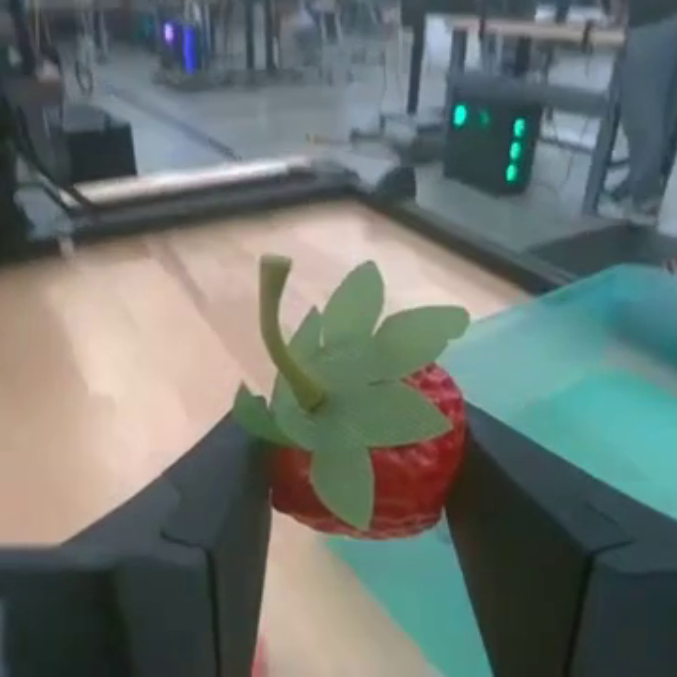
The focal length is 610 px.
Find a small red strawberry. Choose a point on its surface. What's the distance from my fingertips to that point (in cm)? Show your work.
Where the fingertips would meet: at (357, 441), depth ≈ 10.9 cm
Small red strawberry: at (360, 422), depth ≈ 8.8 cm
Ahead = object depth - fingertip depth = 8.8 - 10.9 = -2.1 cm
Right of the fingertips ≈ -0.2 cm
Down from the fingertips ≈ -0.6 cm
Distance = √(ahead² + right² + down²) = √((-2.1)² + (-0.2)² + (-0.6)²) = 2.2 cm
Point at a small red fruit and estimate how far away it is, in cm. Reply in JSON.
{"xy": [414, 467], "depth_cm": 8.7}
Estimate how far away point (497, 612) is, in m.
0.079
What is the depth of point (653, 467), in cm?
31.6
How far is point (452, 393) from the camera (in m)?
0.094
